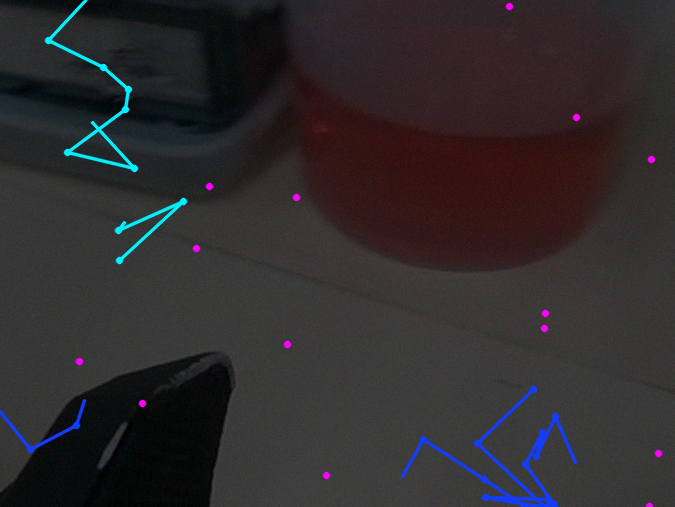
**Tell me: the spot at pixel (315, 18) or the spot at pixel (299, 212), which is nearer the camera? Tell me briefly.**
The spot at pixel (315, 18), by the look of it.

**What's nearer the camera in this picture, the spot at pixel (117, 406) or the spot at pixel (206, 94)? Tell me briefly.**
The closer one is the spot at pixel (117, 406).

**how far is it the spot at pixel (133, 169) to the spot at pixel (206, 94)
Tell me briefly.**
About 2.0 in.

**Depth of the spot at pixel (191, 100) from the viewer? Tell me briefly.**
I'd say 15.1 in.

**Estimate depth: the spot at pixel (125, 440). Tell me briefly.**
About 2.8 in.

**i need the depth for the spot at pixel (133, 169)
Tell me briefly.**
It's 15.2 in away.

